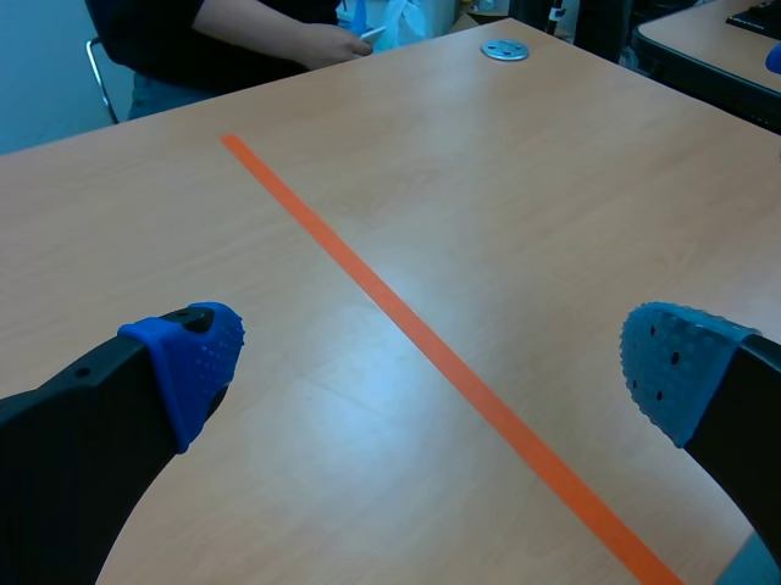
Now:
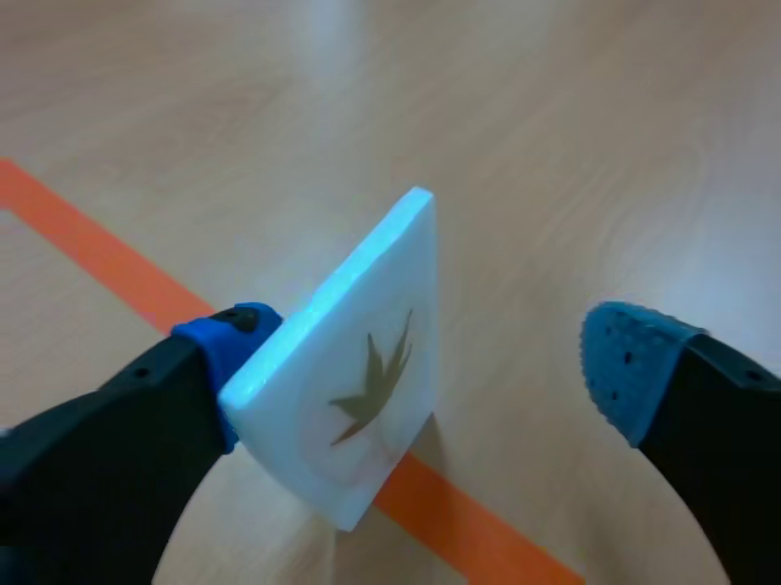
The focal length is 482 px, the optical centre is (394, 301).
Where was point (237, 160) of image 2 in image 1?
[403, 211]
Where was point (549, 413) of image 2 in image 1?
[525, 358]
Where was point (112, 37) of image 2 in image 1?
[341, 122]
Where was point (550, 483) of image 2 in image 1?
[517, 383]
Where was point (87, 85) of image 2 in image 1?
[328, 151]
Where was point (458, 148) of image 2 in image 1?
[518, 229]
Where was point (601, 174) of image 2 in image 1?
[591, 259]
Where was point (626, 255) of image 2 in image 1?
[588, 302]
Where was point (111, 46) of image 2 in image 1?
[340, 129]
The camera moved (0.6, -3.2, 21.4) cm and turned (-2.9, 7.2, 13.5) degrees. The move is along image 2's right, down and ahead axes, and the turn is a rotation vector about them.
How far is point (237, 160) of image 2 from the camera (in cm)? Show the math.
In image 1: (403, 211)
Lens distortion: small
Without the rotation = (403, 211) rotated by (2.9, -7.2, -13.5) degrees = (318, 192)
Parallax in x = 318 − 237 = 81 px
Pixels from centre = 318 − 394 = -76 px
Depth = (focal length × move right − pixels from centre × move ahead) ÷ parallax = (482 × 0.6 − (-76) × 21.4) ÷ 81 = (289.2 − (-1626.4)) ÷ 81 = 1915.6 ÷ 81 = 23.6 cm
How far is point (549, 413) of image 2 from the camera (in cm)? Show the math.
In image 1: (525, 358)
Lens distortion: small
Without the rotation = (525, 358) rotated by (2.9, -7.2, -13.5) degrees = (468, 308)
Parallax in y = 308 − 413 = -105 px
Pixels from centre = 308 − 301 = 7 px
Depth = (focal length × move down − pixels from centre × move ahead) ÷ parallax = (482 × (-3.2) − 7 × 21.4) ÷ (-105) = (-1542.4 − 149.8) ÷ (-105) = -1692.2 ÷ (-105) = 16.1 cm
